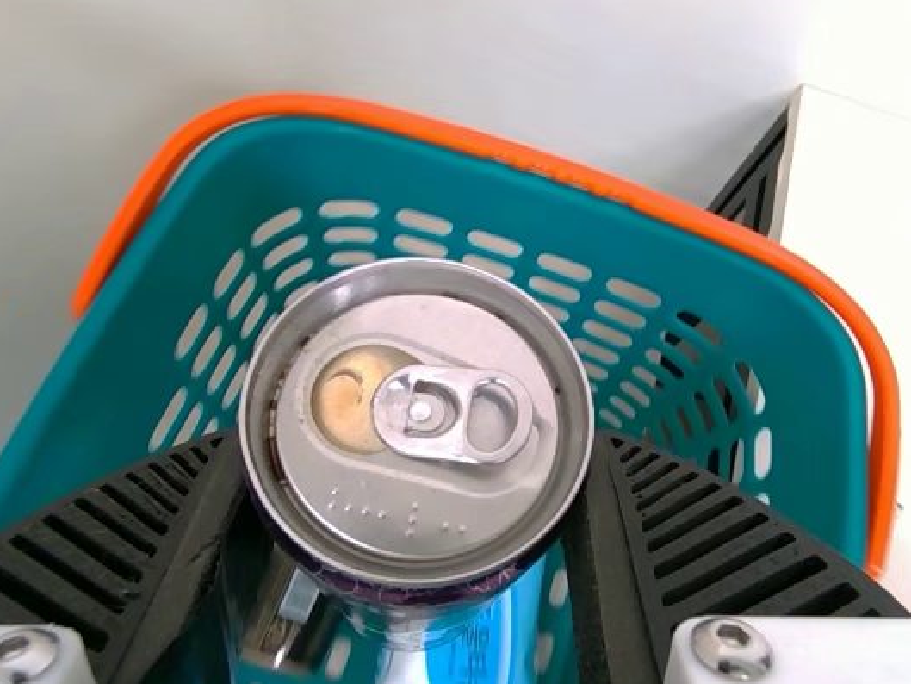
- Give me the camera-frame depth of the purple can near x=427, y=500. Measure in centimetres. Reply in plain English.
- From the viewpoint of this photo, the purple can near x=427, y=500 is 10.4 centimetres away.
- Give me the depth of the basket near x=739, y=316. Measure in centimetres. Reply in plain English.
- From the viewpoint of this photo, the basket near x=739, y=316 is 28.6 centimetres away.
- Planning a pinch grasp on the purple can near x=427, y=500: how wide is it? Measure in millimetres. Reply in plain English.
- The span of the purple can near x=427, y=500 from edge to edge is 56 millimetres.
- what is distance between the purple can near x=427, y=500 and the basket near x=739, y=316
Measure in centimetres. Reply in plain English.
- Measured point to point, the purple can near x=427, y=500 and the basket near x=739, y=316 are 22.5 centimetres apart.
